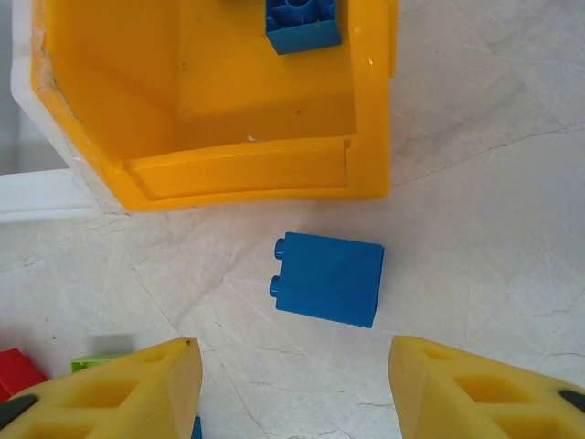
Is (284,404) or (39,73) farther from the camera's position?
(284,404)

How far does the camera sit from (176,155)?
5.78 inches

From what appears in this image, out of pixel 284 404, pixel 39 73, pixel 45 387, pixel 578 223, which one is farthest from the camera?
pixel 284 404

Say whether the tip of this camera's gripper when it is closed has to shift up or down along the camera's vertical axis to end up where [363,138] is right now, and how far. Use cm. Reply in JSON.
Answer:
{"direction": "up", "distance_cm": 6.3}

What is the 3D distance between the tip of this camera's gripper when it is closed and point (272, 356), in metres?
0.090

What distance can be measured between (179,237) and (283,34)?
0.376 ft

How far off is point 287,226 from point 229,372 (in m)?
0.080

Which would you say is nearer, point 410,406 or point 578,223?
point 410,406

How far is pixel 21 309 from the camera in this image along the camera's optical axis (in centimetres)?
22.5

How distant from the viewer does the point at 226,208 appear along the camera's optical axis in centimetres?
18.8

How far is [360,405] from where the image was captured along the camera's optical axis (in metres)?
0.163

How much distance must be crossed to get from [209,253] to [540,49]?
178 mm

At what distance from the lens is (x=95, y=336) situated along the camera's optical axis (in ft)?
0.681

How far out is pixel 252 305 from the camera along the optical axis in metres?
0.181

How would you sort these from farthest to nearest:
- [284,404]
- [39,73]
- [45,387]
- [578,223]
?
1. [284,404]
2. [578,223]
3. [39,73]
4. [45,387]

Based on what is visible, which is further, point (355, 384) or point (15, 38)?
point (355, 384)

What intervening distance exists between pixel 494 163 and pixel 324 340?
0.110m

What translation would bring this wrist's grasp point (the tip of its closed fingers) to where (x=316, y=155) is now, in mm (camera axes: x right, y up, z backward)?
(9, 59, -41)

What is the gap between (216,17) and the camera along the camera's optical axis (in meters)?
0.193

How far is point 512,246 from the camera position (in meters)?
0.150

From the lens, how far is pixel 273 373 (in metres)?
0.176

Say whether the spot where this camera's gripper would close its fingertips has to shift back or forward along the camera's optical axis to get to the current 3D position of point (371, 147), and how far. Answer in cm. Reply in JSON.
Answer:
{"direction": "forward", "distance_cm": 3.3}

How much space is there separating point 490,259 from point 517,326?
29mm

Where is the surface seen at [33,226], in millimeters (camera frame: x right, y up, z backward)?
(-162, -4, -226)

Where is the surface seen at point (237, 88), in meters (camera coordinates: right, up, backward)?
(-0.027, 0.069, -0.187)

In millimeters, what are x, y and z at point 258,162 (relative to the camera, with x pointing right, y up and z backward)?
(-12, 23, -141)

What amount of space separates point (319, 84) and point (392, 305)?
0.361 ft
